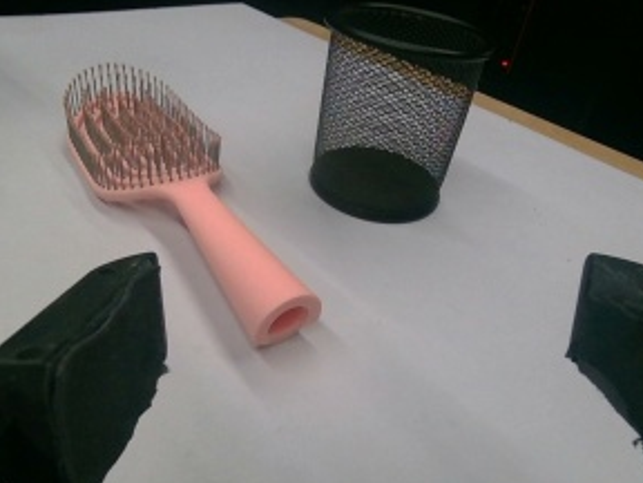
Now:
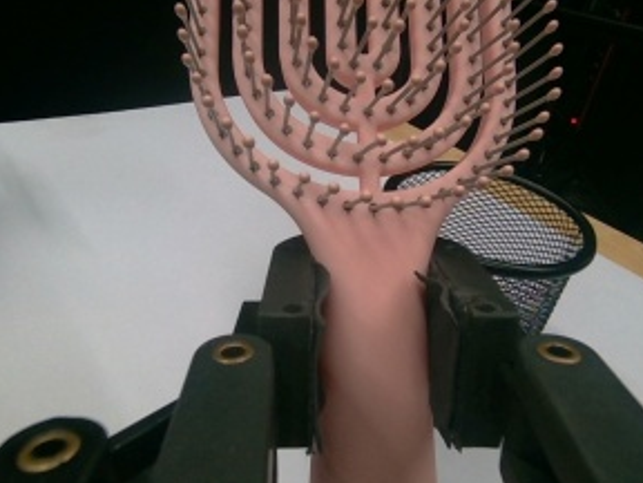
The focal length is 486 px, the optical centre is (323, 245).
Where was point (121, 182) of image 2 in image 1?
[75, 67]
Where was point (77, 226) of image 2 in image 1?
[38, 97]
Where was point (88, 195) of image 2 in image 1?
[44, 76]
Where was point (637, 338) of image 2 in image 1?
[541, 172]
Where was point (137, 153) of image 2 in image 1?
[86, 46]
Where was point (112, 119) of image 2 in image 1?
[57, 21]
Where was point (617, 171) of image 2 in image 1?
[544, 107]
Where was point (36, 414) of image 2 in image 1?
[28, 216]
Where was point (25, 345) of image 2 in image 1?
[7, 174]
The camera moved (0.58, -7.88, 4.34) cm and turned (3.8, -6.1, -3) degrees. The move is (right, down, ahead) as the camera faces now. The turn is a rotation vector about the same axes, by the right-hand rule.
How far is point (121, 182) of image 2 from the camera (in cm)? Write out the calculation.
In image 1: (75, 67)
Lens distortion: small
Corrected for the turn = (75, 67) rotated by (-3.8, 6.1, 3) degrees = (150, 99)
Shift in y = 99 - 182 = -83 px
Pixels from centre = 99 - 245 = -146 px
Depth = (focal length × move down - pixels from centre × move ahead) / shift = (486 × (-7.88) - (-146) × 4.34) / (-83) = (-3829.68 - (-633.64)) / (-83) = -3196.04 / (-83) = 38.5 cm
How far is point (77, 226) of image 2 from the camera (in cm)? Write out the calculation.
In image 1: (38, 97)
Lens distortion: small
Corrected for the turn = (38, 97) rotated by (-3.8, 6.1, 3) degrees = (115, 126)
Shift in y = 126 - 226 = -100 px
Pixels from centre = 126 - 245 = -119 px
Depth = (focal length × move down - pixels from centre × move ahead) / shift = (486 × (-7.88) - (-119) × 4.34) / (-100) = (-3829.68 - (-516.46)) / (-100) = -3313.22 / (-100) = 33.1 cm
